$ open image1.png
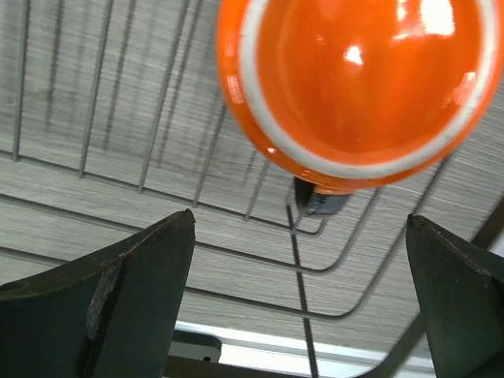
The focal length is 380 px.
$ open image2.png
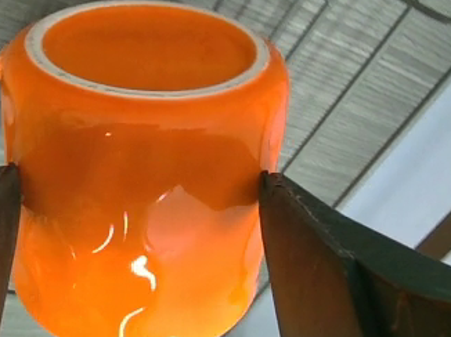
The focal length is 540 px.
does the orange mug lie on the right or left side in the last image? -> left
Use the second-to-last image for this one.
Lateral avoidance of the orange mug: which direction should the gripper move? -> left
